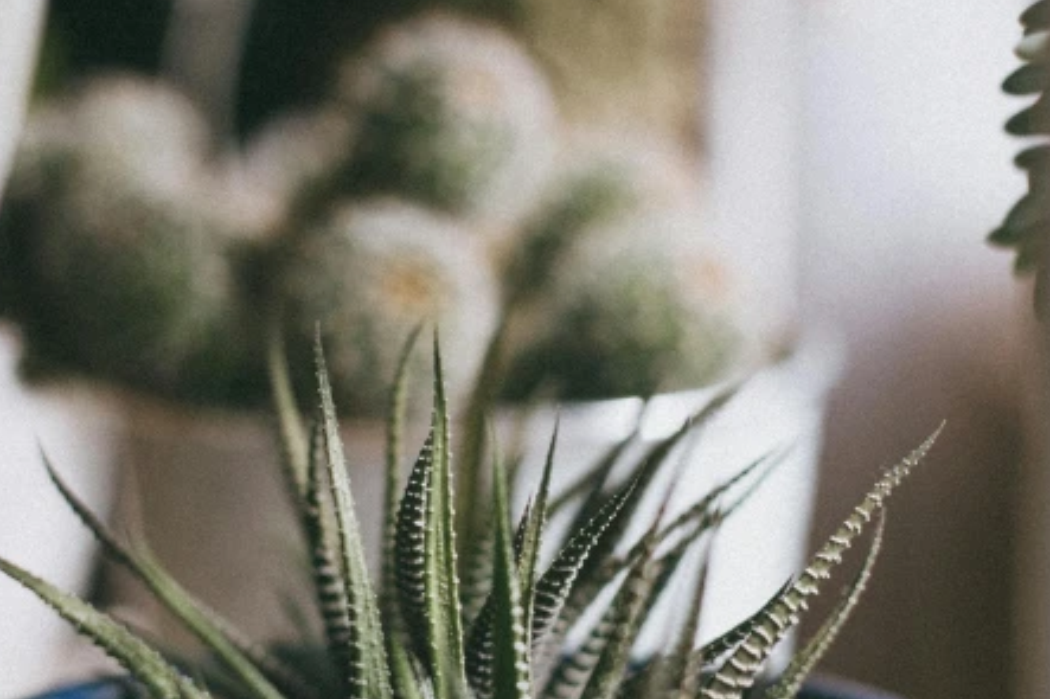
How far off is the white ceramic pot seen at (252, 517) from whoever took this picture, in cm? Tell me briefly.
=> 34.0 centimeters, roughly.
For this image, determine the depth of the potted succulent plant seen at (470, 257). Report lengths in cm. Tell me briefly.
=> I'd estimate 36.5 centimeters.
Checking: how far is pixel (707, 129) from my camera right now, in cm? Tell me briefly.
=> About 48.5 centimeters from the camera.
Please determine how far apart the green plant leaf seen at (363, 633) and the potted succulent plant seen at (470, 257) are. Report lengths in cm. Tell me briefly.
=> The distance is about 16.0 centimeters.
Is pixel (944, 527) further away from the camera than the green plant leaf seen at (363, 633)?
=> yes
